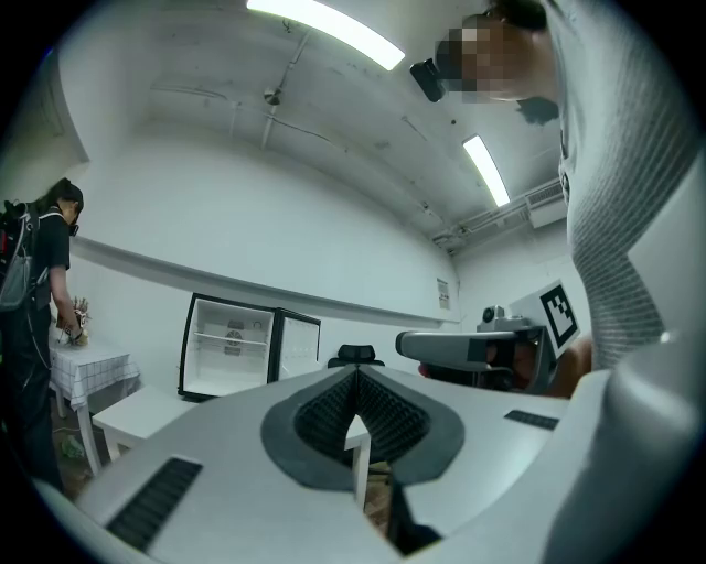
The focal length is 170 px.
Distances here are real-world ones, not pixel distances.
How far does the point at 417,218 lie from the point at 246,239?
2.575 meters

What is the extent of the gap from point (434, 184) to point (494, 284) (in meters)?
2.188

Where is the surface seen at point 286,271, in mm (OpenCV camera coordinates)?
(-596, -111, 1401)

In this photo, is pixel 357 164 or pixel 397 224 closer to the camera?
pixel 357 164

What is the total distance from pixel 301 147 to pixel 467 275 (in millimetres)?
3708

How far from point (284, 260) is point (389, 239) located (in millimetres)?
1516

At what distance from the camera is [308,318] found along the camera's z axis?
3.212 feet

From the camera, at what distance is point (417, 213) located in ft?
8.401

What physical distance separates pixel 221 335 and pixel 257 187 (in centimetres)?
142.7

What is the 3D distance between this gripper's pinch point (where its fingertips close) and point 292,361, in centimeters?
84.2

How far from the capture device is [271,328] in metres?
0.743

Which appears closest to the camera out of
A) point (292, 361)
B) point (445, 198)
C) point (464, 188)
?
point (292, 361)

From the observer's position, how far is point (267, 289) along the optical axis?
4.403 ft

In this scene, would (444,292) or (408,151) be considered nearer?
(408,151)

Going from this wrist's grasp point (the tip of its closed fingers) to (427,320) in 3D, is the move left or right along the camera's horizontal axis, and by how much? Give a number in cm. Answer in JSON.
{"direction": "right", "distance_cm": 115.2}

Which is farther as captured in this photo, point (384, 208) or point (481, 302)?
point (481, 302)

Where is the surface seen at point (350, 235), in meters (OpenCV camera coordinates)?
(-0.046, -0.577, 1.912)

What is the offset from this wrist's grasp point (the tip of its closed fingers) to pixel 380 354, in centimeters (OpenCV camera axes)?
(29.4, 76.9, 174.2)

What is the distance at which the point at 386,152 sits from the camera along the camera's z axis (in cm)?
181.0

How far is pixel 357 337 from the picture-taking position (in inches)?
68.80

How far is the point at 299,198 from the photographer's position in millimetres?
1646

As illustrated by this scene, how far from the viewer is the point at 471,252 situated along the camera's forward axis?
3.169m

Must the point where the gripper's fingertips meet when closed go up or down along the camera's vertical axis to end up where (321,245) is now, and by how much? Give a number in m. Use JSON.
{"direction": "up", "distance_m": 0.453}

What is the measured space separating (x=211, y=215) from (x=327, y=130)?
1531 millimetres

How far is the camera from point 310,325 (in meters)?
0.995

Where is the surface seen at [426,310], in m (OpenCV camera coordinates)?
(1.105, 0.400, 2.421)

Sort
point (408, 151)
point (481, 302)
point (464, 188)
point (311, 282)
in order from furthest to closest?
point (481, 302), point (464, 188), point (408, 151), point (311, 282)
